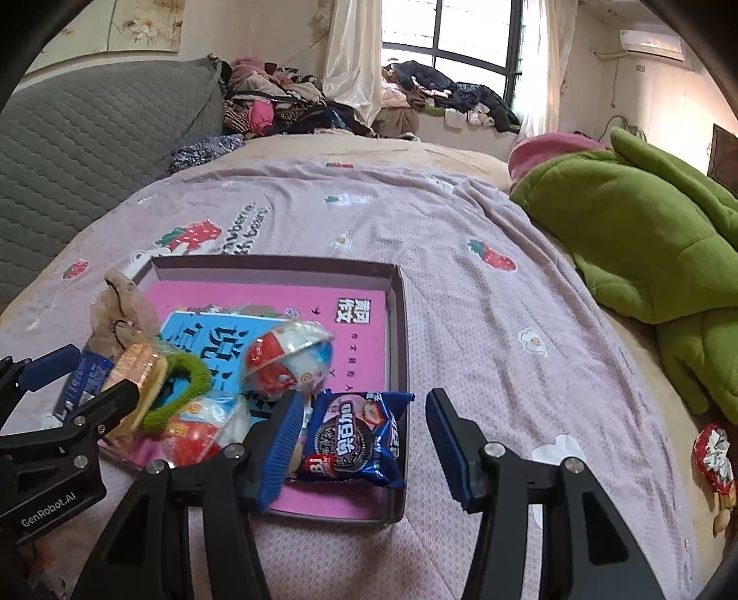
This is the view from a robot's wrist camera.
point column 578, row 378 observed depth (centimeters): 21.9
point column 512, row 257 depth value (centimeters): 36.2
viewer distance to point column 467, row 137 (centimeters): 203.0
